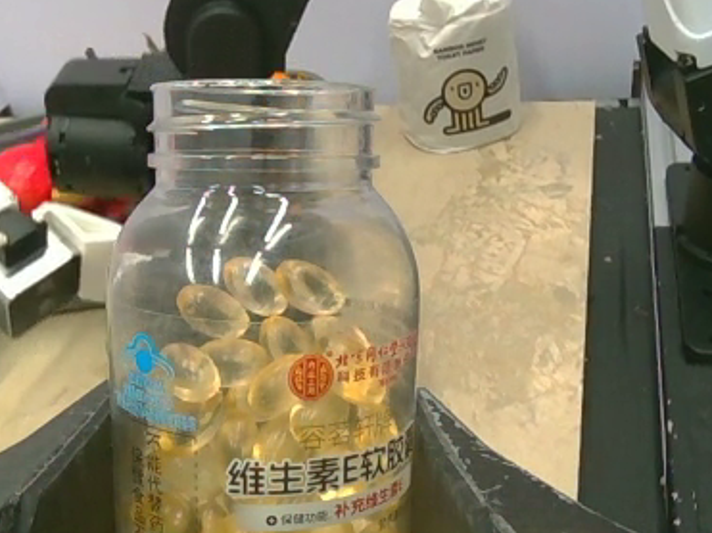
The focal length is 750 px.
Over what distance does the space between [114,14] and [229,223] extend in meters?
0.804

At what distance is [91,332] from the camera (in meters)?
0.509

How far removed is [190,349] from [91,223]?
0.806 ft

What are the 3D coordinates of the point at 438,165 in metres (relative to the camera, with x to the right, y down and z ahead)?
(0.067, -0.083, 0.629)

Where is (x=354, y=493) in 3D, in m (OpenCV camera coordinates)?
(0.000, 0.034, 0.111)

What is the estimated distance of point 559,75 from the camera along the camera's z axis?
73.7cm

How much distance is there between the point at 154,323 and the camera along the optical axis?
0.353ft

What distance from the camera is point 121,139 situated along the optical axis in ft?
1.220

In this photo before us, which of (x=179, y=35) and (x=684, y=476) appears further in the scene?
(x=684, y=476)

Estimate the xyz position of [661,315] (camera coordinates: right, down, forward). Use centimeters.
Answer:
(18.0, 2.9, 45.2)

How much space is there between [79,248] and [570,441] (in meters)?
0.257

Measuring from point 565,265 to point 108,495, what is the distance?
1.389 feet

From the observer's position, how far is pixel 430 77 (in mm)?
604

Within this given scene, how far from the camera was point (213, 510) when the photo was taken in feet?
0.355

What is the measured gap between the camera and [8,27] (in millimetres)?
863

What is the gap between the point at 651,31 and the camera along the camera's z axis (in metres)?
0.404

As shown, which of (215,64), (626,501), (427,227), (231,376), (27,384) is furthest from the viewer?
(427,227)

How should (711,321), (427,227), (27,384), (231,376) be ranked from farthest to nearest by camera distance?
(427,227)
(27,384)
(711,321)
(231,376)

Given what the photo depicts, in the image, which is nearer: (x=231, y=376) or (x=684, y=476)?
(x=231, y=376)

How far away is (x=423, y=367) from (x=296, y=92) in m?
0.353

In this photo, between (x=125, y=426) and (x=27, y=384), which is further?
(x=27, y=384)

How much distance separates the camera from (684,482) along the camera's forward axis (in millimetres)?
353
